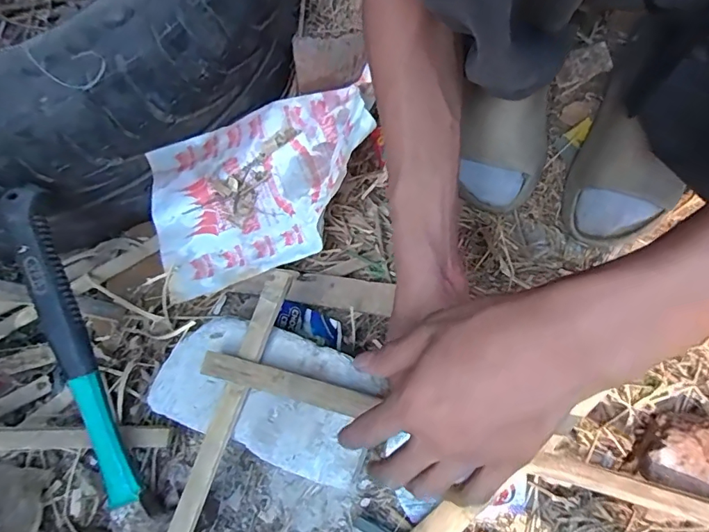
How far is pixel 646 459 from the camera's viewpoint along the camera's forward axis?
0.36 m

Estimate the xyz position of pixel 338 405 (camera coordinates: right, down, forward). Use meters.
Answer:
(-0.011, 0.113, 0.378)

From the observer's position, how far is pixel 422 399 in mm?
231

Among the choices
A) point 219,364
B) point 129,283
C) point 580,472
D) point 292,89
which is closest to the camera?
point 580,472

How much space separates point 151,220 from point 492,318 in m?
0.44

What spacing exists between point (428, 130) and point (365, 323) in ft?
0.71

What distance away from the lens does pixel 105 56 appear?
1.338 feet

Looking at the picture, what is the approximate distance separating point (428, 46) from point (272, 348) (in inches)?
10.78

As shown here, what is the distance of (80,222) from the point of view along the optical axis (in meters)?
0.50

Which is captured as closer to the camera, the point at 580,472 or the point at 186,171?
the point at 580,472

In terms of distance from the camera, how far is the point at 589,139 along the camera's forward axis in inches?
19.20

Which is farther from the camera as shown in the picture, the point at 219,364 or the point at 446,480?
the point at 219,364

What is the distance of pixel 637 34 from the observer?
451mm

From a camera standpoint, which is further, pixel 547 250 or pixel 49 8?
pixel 49 8

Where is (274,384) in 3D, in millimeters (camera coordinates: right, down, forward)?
(-63, 97, 385)

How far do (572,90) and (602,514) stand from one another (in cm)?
45.1

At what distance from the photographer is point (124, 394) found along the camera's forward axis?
49.0 centimetres

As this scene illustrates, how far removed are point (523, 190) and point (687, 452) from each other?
28.3 cm

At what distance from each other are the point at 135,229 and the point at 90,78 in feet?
0.60

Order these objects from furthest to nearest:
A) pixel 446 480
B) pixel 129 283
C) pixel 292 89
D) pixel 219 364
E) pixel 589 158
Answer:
pixel 292 89 > pixel 129 283 > pixel 589 158 > pixel 219 364 > pixel 446 480

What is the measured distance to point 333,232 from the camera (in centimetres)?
52.7

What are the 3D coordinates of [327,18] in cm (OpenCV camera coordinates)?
(-3.3, -32.9, 62.6)

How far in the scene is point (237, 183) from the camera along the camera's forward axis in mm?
556
